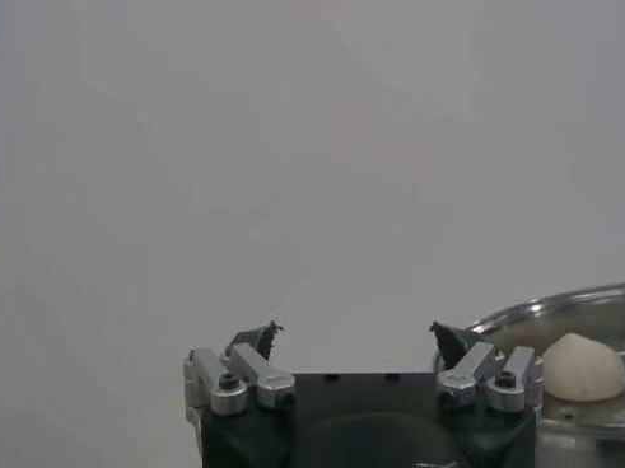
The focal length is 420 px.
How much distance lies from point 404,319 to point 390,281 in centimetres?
6.4

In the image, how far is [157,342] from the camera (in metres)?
0.612

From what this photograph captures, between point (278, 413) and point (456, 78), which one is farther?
point (456, 78)

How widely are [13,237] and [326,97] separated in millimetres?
475

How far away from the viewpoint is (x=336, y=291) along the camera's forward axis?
0.626 metres

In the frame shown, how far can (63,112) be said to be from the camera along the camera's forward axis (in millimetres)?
584

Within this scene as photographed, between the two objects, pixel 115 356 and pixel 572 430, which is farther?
pixel 115 356

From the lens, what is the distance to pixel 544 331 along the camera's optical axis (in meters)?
0.442

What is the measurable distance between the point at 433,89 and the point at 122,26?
44.8 cm

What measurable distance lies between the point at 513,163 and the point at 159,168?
0.527m

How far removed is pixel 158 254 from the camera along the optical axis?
605mm

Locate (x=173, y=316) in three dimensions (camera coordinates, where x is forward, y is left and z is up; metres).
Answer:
(0.611, 0.199, -0.118)

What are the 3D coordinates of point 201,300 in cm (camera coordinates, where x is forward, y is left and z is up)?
(61.3, 15.9, -9.7)

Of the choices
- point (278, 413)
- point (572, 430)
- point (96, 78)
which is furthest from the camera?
point (96, 78)

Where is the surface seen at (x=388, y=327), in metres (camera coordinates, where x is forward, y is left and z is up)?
(0.634, -0.117, -0.143)

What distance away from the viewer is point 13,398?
1.966 feet

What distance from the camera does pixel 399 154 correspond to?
62.0 centimetres

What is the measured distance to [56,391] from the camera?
1.981 feet

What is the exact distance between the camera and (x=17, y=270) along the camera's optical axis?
1.938 feet

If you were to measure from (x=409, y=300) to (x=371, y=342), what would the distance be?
0.284 ft

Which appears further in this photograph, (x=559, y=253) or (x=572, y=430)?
(x=559, y=253)

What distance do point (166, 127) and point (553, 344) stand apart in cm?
55.9

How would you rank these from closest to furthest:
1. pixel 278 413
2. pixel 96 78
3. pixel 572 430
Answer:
pixel 278 413, pixel 572 430, pixel 96 78
